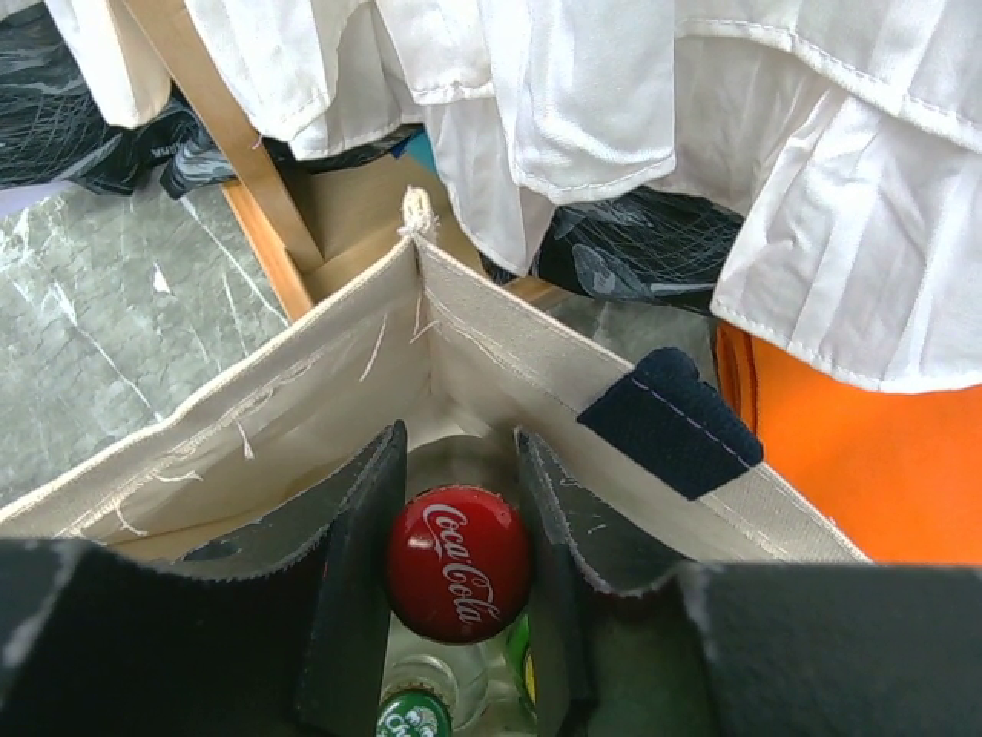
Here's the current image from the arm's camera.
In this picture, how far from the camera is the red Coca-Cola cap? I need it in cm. 10.5 cm
